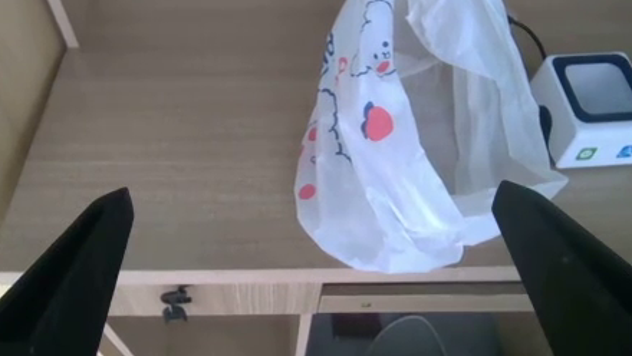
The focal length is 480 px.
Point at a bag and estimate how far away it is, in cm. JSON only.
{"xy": [405, 178], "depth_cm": 36.3}
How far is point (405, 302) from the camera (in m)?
0.561
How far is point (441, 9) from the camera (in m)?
0.514
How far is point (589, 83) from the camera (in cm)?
50.5
